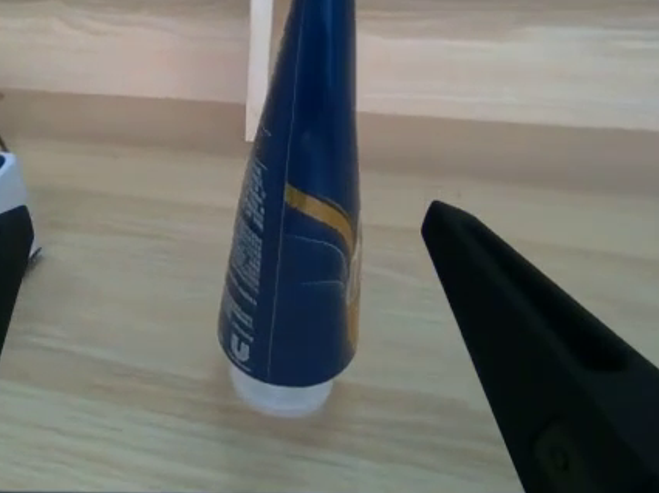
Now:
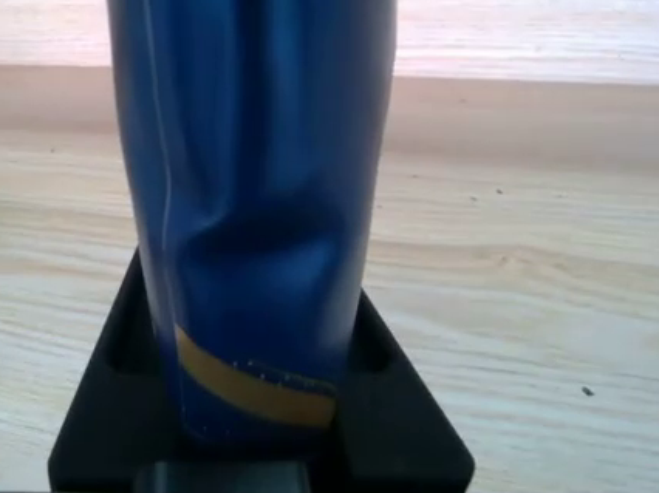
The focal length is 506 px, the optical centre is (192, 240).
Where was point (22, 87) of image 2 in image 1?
[82, 110]
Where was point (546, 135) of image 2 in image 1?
[483, 157]
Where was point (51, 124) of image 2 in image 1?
[110, 138]
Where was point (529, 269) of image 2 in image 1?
hidden
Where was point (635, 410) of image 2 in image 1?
hidden
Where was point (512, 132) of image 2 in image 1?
[458, 154]
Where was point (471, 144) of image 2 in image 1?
[426, 161]
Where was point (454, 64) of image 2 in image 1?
[421, 104]
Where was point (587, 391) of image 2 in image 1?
hidden
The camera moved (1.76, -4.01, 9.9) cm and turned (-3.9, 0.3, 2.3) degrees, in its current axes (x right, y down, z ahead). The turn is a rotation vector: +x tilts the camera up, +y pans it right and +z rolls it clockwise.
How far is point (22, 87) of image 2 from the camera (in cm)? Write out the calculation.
Same point in image 1: (82, 110)
Lens distortion: small
Without the rotation = (82, 110) rotated by (3.9, -0.3, -2.3) degrees = (71, 77)
Disparity in x = 71 - 22 = 49 px
Pixels from centre = 71 - 192 = -121 px
Depth = (focal length * move right - pixels from centre * move ahead) / disparity = (506 * 1.76 - (-121) * 9.9) / 49 = (890.56 - (-1197.9)) / 49 = 2088.46 / 49 = 42.6 cm
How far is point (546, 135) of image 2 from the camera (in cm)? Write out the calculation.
Same point in image 1: (483, 157)
Lens distortion: small
Without the rotation = (483, 157) rotated by (3.9, -0.3, -2.3) degrees = (479, 110)
Disparity in x = 479 - 546 = -67 px
Pixels from centre = 479 - 192 = 287 px
Depth = (focal length * move right - pixels from centre * move ahead) / disparity = (506 * 1.76 - 287 * 9.9) / (-67) = (890.56 - 2841.3) / (-67) = -1950.74 / (-67) = 29.1 cm
